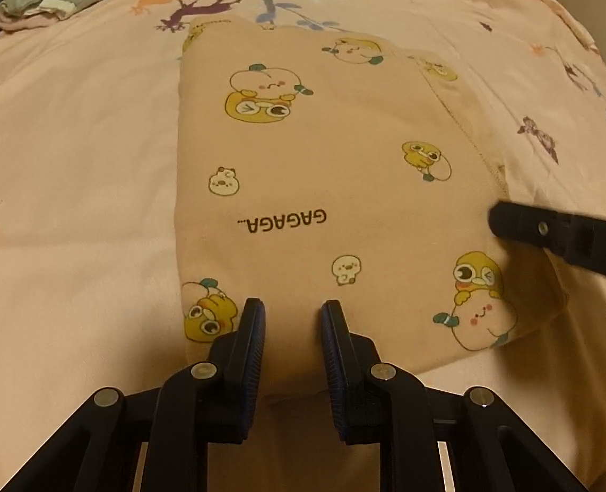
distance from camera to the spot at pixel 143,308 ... 5 in.
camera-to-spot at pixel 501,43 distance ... 14 in.
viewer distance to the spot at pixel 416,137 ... 6 in.
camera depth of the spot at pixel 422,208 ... 6 in.
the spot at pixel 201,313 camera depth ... 5 in.
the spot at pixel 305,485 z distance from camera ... 4 in.
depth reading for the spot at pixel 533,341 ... 5 in.
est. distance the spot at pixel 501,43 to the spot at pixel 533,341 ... 17 in.
